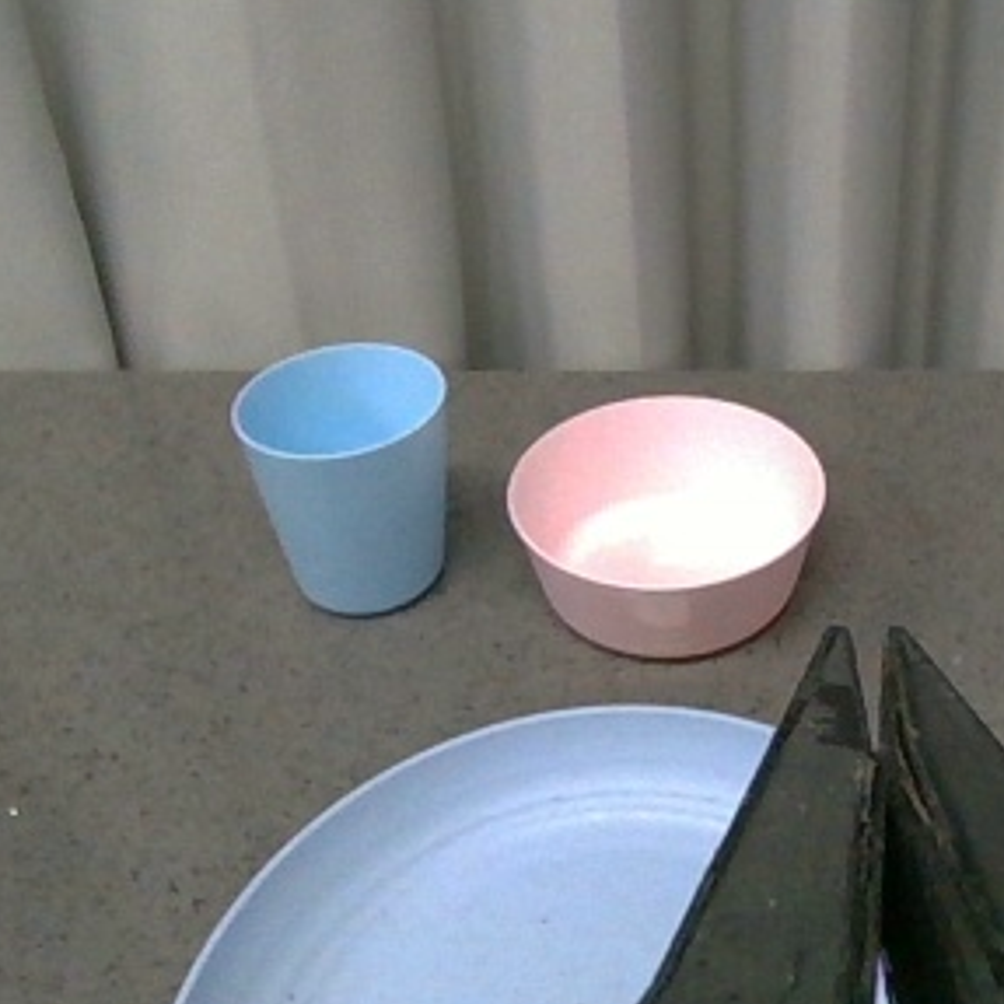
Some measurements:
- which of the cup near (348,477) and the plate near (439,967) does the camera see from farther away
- The cup.
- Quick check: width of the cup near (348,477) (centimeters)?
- 7 centimeters.
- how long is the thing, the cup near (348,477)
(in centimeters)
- 10 centimeters.
